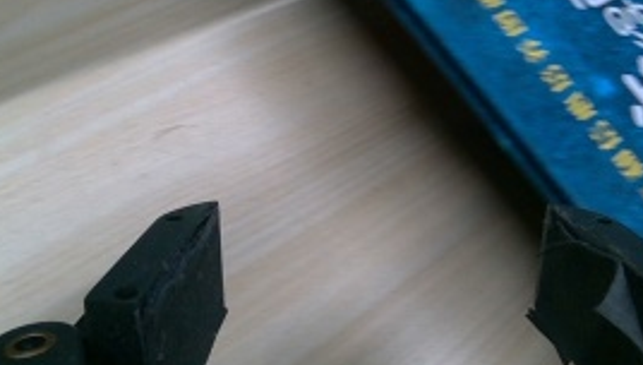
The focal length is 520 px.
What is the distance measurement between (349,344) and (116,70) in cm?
10.3

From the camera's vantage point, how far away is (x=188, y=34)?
0.553 ft

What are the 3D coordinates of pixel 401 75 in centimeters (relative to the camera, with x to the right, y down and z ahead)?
(2.8, -3.7, 18.3)

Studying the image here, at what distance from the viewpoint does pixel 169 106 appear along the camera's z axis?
15.4 cm

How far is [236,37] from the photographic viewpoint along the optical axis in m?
0.173

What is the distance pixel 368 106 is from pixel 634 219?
3.61 inches

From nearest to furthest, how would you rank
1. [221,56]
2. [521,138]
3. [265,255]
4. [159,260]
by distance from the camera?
[159,260] → [521,138] → [265,255] → [221,56]

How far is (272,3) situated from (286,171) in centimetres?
6.6

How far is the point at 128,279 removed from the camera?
0.237 ft

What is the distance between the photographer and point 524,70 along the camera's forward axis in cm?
12.7

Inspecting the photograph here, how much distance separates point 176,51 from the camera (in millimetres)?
164

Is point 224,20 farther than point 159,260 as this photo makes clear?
Yes

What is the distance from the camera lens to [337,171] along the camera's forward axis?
6.22 inches

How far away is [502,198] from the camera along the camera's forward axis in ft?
0.554

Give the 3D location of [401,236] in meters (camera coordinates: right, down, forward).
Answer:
(0.024, 0.016, 0.153)

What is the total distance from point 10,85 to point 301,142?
0.081 metres

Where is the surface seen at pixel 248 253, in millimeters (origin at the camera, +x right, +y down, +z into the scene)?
(-19, 19, 139)

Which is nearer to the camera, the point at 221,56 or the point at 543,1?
the point at 543,1

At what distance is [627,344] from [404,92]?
121mm

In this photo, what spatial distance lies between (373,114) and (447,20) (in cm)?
5.0

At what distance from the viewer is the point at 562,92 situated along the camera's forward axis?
12.8 centimetres

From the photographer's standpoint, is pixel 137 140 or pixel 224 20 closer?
pixel 137 140

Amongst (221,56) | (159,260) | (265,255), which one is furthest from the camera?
(221,56)
